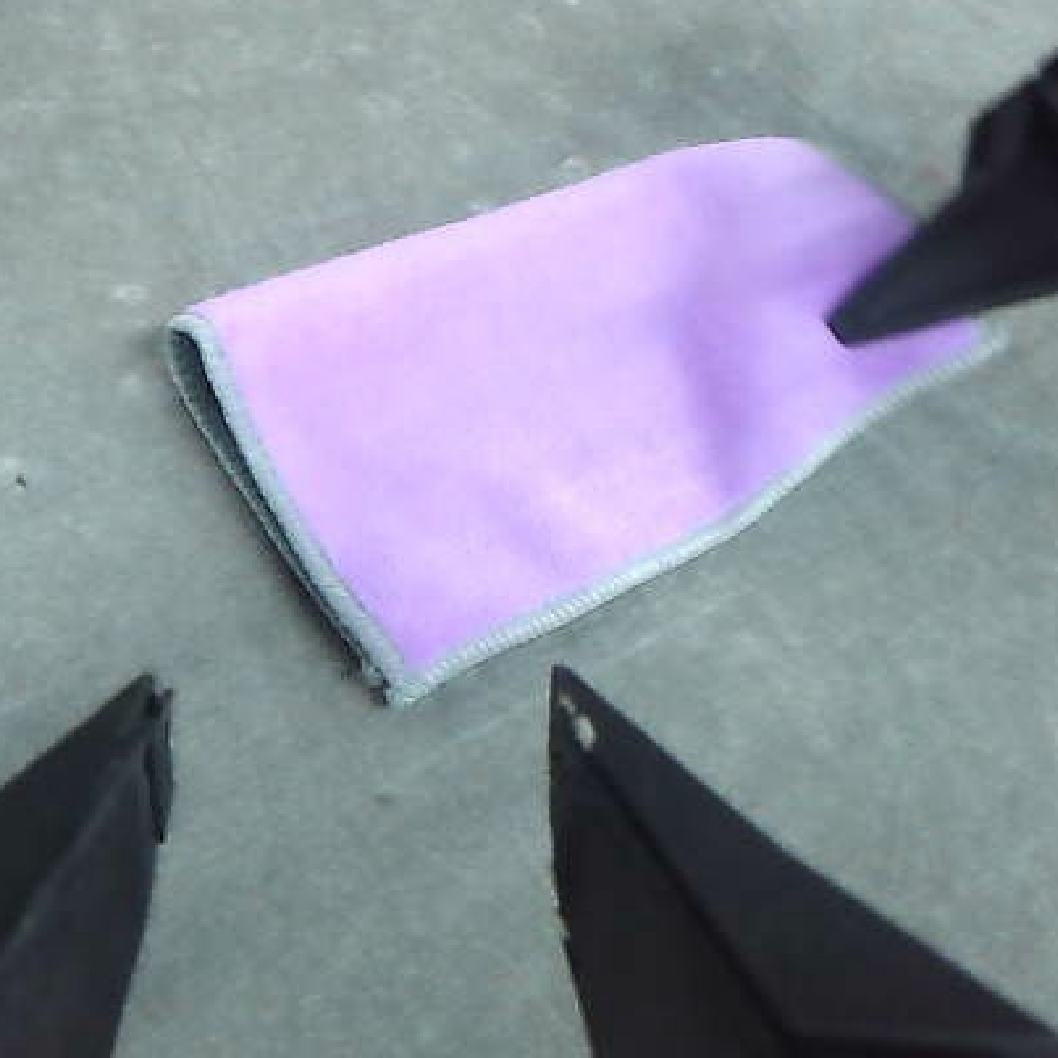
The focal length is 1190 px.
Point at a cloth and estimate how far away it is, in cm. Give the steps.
Pixel: (486, 421)
Opposite edges: (502, 209), (682, 559)
Span in the image = sqrt((682 - 502)^2 + (559 - 209)^2) = 394 px
Real span: about 12.7 cm
Distance = focal length * real span / span in the image = 1190 * 12.7 / 394 = 38.4 cm
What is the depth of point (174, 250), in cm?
36.6
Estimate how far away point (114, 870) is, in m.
0.103
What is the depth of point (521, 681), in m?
0.316
